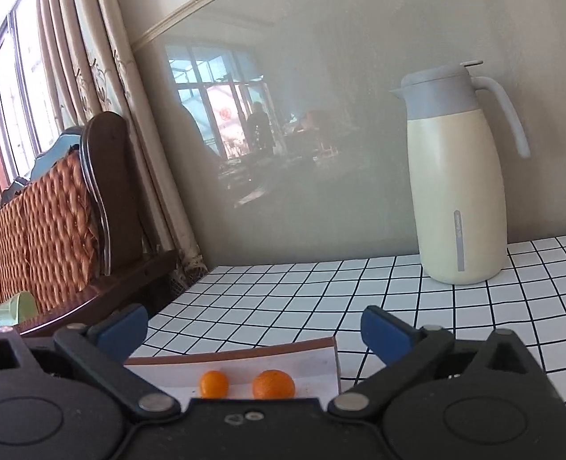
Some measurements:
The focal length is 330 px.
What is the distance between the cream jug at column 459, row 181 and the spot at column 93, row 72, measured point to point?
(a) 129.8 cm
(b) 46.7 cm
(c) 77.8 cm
c
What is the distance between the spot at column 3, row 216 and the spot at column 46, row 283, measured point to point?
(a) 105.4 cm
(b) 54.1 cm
b
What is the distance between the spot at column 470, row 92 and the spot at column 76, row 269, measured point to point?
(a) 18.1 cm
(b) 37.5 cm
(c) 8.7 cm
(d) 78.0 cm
d
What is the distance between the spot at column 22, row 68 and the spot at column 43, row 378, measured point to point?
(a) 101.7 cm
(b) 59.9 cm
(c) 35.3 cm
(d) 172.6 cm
d
